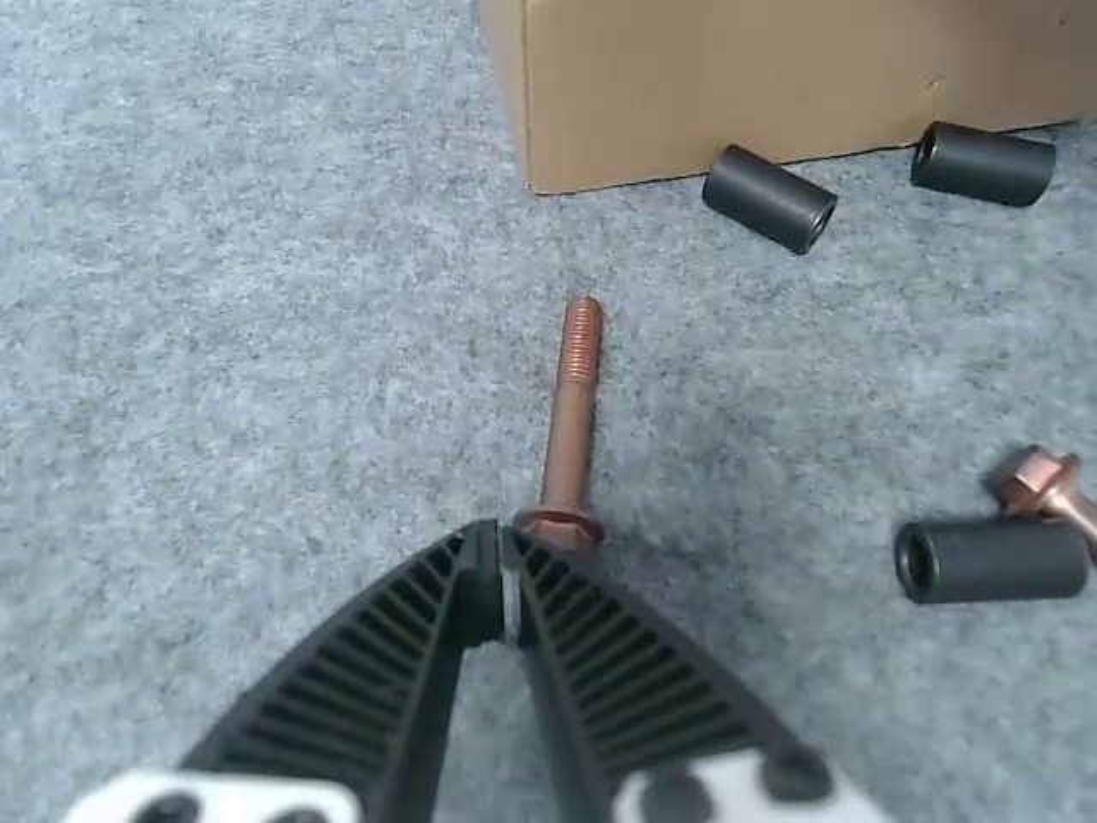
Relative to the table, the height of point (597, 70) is 1.8 inches.
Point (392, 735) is 3.3 inches above the table.
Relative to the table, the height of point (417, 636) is 2.7 inches.
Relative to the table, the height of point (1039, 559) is 0.6 inches.
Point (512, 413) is 0.0 inches above the table.
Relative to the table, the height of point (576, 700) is 3.1 inches.
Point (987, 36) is 1.5 inches above the table.
